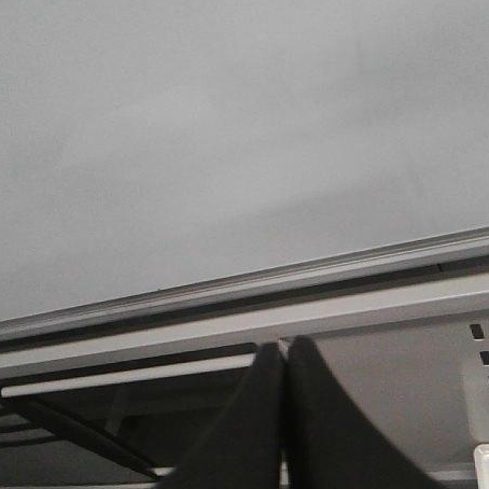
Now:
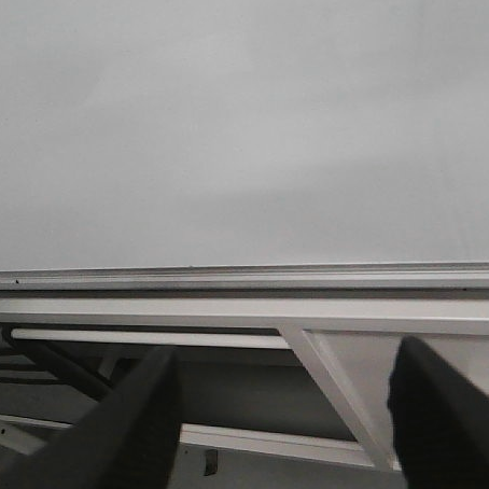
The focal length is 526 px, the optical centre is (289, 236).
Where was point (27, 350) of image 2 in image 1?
[19, 408]
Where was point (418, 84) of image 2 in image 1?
[323, 72]
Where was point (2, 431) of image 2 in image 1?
out of view
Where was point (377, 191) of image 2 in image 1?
[313, 182]
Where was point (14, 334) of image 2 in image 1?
[3, 393]
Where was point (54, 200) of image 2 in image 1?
[16, 241]
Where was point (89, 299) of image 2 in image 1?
[70, 342]
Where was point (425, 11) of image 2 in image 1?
[312, 3]
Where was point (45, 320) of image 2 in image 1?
[30, 371]
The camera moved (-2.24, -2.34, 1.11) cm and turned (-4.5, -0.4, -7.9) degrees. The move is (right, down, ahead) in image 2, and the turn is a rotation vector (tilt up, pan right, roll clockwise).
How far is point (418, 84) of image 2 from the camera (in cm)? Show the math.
Match in image 1: (323, 72)
Lens distortion: small
Without the rotation = (323, 72) rotated by (4.5, 0.4, 7.9) degrees = (353, 32)
Parallax in x = 353 - 418 = -65 px
Pixels from centre = 353 - 289 = 64 px
Depth = (focal length × move right - pixels from centre × move ahead) / parallax = (526 × (-2.24) - 64 × 1.11) / (-65) = (-1178.24 - 71.04) / (-65) = -1249.28 / (-65) = 19.2 cm
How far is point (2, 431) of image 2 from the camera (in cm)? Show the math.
Match in image 1: out of view, so can't triangulate
Estimated depth ≈ 104.9 cm
